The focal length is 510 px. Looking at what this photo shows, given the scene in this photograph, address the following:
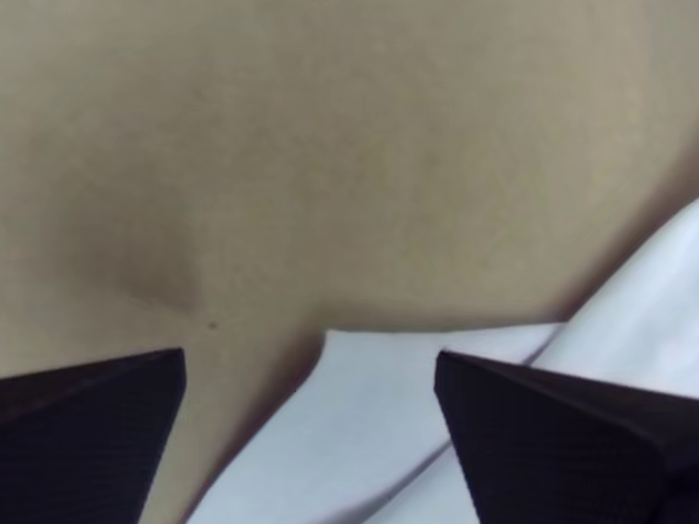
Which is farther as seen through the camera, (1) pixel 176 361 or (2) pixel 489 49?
(2) pixel 489 49

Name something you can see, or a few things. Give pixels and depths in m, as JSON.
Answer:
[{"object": "t-shirt", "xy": [373, 394], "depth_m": 0.161}]

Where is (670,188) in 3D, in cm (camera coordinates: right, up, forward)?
(17.9, 3.8, 24.2)

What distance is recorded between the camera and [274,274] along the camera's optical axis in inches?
5.67

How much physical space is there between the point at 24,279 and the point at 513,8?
7.60 inches

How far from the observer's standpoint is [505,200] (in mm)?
181

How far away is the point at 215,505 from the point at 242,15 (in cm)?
14.7

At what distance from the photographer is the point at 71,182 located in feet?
0.381

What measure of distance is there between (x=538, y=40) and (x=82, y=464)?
0.675 ft

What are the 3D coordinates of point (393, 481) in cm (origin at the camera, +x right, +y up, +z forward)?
(1.6, -7.8, 16.9)

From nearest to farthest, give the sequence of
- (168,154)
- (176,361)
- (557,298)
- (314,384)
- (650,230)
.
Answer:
1. (176,361)
2. (168,154)
3. (314,384)
4. (557,298)
5. (650,230)

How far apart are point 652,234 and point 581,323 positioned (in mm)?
78

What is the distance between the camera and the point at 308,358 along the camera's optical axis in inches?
5.98

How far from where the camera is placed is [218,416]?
0.141 meters

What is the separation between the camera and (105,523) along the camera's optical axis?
0.245 feet

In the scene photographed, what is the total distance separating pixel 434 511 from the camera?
7.01 inches

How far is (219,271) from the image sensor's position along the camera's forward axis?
0.137 m

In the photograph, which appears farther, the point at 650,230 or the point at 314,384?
the point at 650,230
